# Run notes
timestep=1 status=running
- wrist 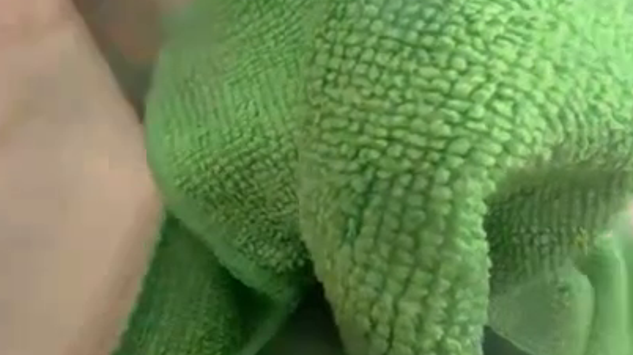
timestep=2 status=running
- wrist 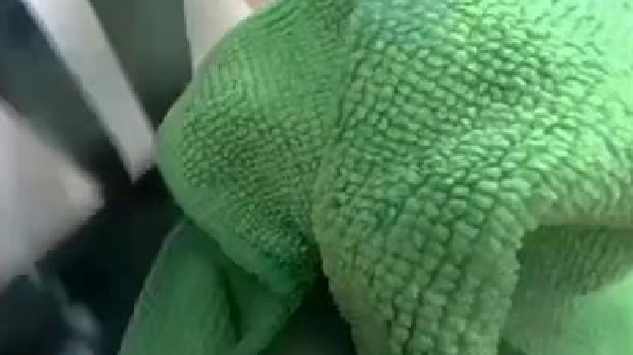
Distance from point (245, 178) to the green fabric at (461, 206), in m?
0.040 m
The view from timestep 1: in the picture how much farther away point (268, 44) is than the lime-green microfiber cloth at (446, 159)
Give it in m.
0.020 m
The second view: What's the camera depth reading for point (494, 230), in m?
0.062 m
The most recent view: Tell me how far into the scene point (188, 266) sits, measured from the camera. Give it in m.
0.098 m
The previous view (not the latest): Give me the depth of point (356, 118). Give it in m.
0.068 m
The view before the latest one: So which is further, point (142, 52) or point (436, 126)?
point (142, 52)
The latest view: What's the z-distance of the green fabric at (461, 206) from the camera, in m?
0.063 m
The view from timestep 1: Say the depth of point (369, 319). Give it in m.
0.065 m
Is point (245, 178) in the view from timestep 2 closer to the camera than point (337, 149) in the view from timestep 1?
no
